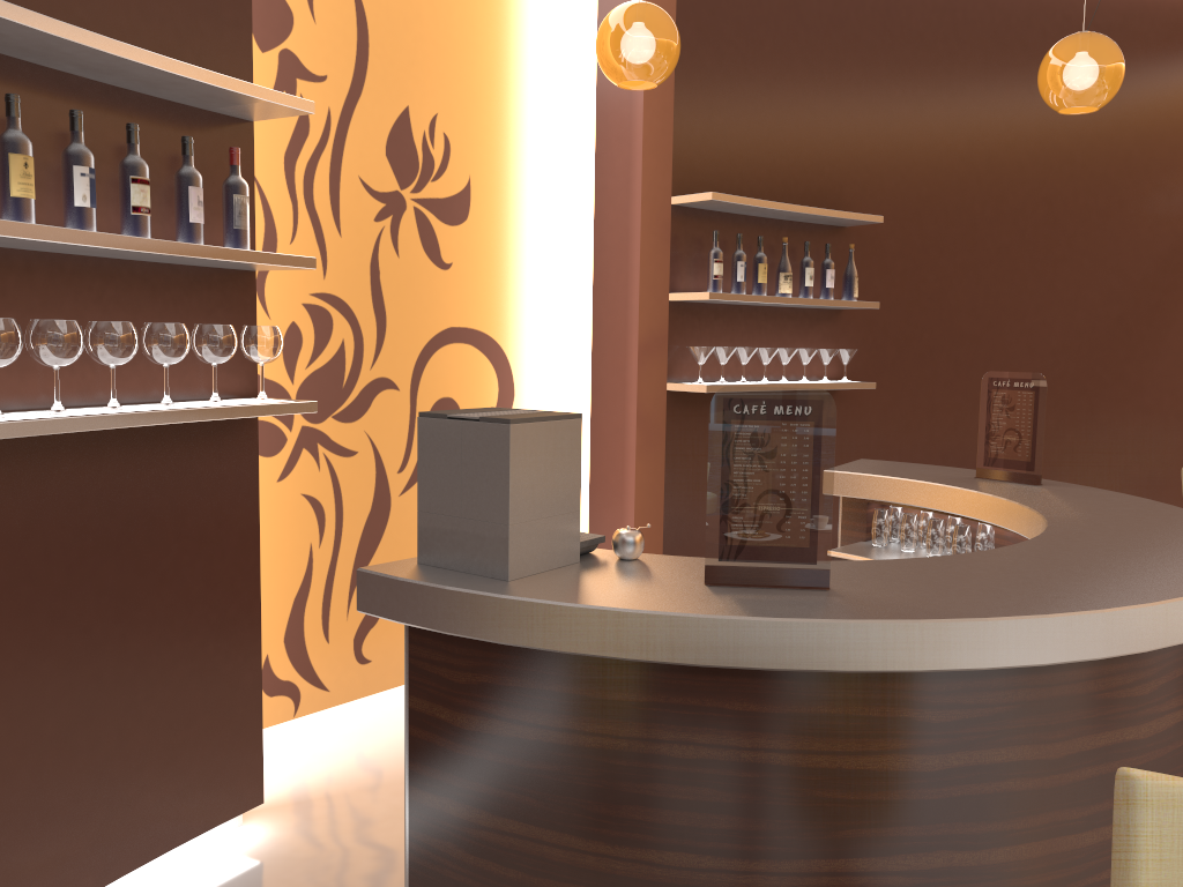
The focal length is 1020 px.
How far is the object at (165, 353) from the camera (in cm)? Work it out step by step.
Opposite edges: (166, 322), (166, 405)
Real size ≈ 22.3 cm
Size in the image = 405 - 322 = 83 px
Distance from the camera = focal length × real size / size in the image = 1020 × 22.3 / 83 = 274.0 cm
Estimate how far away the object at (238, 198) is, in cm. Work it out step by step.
Opposite edges: (236, 146), (236, 248)
Real size ≈ 28.9 cm
Size in the image = 248 - 146 = 102 px
Distance from the camera = focal length × real size / size in the image = 1020 × 28.9 / 102 = 289.0 cm
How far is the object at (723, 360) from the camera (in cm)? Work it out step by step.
Opposite edges: (725, 346), (722, 383)
Real size ≈ 18.0 cm
Size in the image = √((725 - 722)² + (383 - 346)²) = 37 px
Distance from the camera = focal length × real size / size in the image = 1020 × 18.0 / 37 = 496.2 cm
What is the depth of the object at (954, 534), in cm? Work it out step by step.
Opposite edges: (955, 516), (953, 554)
Real size ≈ 14.4 cm
Size in the image = √((955 - 953)² + (554 - 516)²) = 38 px
Distance from the camera = focal length × real size / size in the image = 1020 × 14.4 / 38 = 386.5 cm
